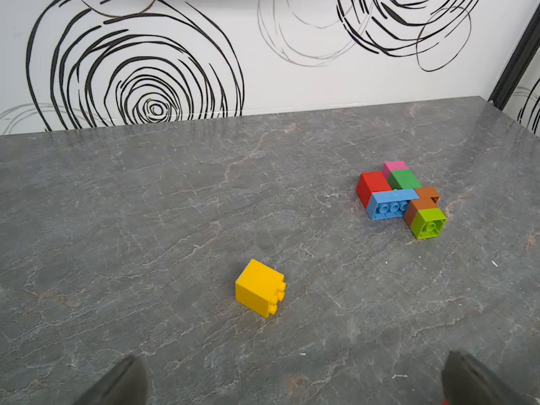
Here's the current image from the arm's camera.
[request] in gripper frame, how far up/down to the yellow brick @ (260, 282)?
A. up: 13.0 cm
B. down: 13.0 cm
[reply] B. down: 13.0 cm
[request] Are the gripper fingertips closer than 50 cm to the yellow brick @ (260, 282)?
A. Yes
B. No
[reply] A. Yes
